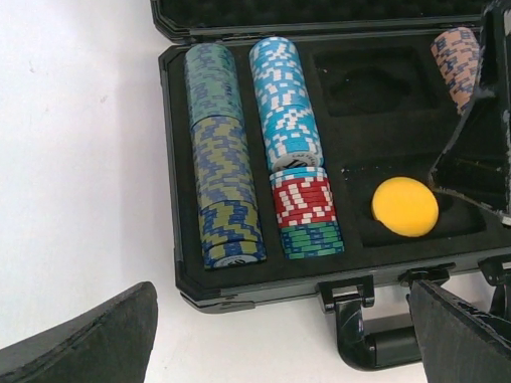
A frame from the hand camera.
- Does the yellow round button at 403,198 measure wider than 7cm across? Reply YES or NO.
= NO
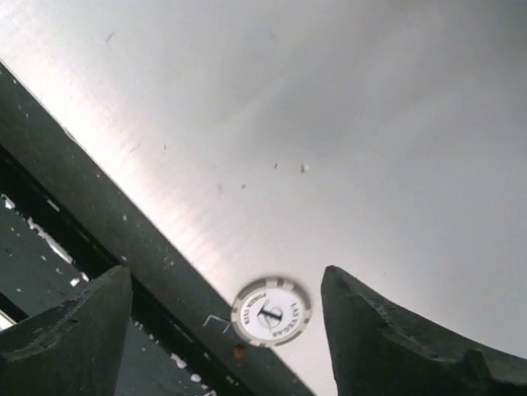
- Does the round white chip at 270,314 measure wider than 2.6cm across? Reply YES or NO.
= YES
